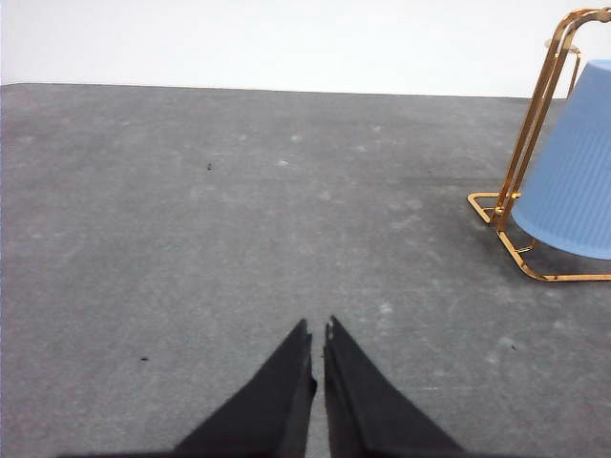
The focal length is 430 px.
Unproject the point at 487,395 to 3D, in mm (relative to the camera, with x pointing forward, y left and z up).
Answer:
(241, -94, -93)

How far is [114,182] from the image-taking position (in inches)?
16.58

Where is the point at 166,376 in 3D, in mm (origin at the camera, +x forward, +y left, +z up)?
(241, 84, -82)

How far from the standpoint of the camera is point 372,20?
0.655 m

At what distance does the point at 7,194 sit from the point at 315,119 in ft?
1.199

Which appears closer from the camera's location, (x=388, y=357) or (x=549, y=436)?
(x=549, y=436)

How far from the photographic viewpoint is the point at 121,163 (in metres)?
0.457

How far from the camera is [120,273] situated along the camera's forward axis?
1.020 ft

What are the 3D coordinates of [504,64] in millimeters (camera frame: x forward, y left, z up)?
(701, -300, 264)

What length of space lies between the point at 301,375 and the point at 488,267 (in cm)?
28.3

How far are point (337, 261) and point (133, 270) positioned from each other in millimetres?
150

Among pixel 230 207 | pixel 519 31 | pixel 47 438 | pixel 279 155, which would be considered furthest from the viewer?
pixel 519 31

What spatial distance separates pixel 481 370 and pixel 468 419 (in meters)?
0.036

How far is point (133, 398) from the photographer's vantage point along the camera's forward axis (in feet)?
0.751

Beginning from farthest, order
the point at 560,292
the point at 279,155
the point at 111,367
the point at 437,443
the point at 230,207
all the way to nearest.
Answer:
the point at 279,155
the point at 230,207
the point at 560,292
the point at 111,367
the point at 437,443

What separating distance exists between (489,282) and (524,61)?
0.529 m

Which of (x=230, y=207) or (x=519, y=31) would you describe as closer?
(x=230, y=207)

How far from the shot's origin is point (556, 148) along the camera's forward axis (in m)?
0.281

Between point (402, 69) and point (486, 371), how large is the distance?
558 millimetres

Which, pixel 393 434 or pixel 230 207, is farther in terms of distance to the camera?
pixel 230 207

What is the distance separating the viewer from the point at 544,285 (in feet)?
1.064

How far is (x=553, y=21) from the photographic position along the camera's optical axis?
669 mm

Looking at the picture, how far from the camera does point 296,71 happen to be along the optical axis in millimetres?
690
